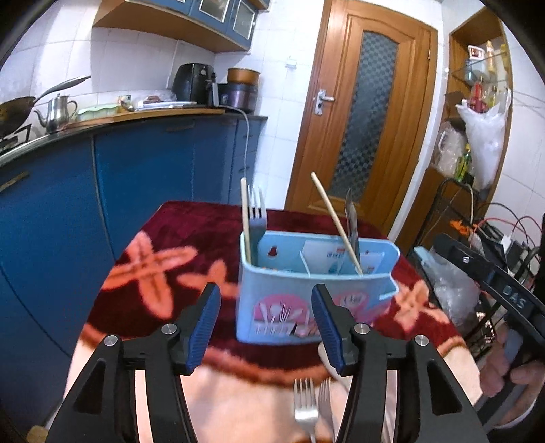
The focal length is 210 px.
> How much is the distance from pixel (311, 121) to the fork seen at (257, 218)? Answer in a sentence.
It's about 50.2in.
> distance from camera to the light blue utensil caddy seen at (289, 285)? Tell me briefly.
Close to 6.7in.
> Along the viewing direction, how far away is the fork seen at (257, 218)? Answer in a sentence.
That's 7.9in.
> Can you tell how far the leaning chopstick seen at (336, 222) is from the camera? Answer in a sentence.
Its depth is about 8.5in.
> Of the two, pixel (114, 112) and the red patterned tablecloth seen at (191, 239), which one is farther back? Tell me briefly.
pixel (114, 112)
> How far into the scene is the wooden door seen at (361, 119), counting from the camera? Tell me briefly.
Somewhere near 44.7in.
